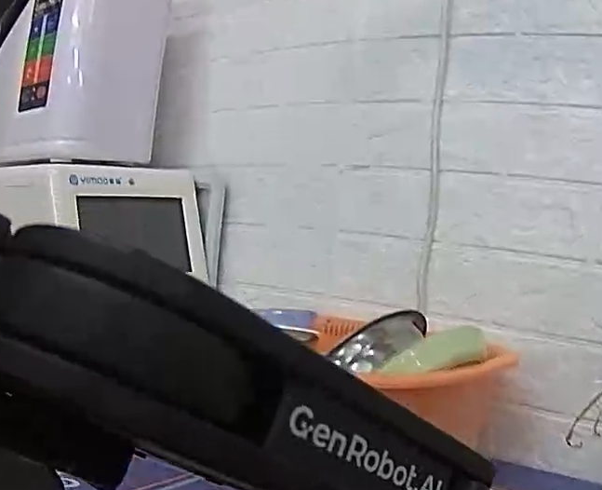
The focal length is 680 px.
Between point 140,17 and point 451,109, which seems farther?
point 140,17

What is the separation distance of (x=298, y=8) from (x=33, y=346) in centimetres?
84.1

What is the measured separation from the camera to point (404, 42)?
76.0 cm

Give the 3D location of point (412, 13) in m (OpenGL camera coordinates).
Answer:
(0.117, 0.266, -0.755)

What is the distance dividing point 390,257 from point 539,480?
289mm

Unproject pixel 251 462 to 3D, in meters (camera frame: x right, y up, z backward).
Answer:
(-0.007, -0.027, -0.083)

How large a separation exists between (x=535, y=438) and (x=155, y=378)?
64.5 cm

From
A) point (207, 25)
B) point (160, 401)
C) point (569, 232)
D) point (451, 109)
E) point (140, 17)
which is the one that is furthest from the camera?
point (207, 25)

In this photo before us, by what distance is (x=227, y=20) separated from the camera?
36.75 inches

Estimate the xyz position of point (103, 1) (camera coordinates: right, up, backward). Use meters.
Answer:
(-0.248, 0.304, -0.798)

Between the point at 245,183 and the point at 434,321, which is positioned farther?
the point at 245,183

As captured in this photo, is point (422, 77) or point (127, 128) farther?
point (127, 128)

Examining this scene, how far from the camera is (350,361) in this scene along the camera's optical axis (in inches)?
19.80

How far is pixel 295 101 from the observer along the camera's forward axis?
85.2cm

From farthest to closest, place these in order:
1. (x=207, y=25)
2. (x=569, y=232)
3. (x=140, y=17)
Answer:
1. (x=207, y=25)
2. (x=140, y=17)
3. (x=569, y=232)

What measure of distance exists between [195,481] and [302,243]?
349 millimetres

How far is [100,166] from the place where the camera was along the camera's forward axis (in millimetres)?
845

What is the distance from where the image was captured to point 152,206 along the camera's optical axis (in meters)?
0.851

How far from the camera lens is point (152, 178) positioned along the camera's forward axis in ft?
2.817

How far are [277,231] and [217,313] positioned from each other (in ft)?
2.563

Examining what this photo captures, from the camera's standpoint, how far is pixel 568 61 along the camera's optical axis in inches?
25.29

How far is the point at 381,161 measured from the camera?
0.773 meters

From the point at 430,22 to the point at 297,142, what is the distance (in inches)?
8.55
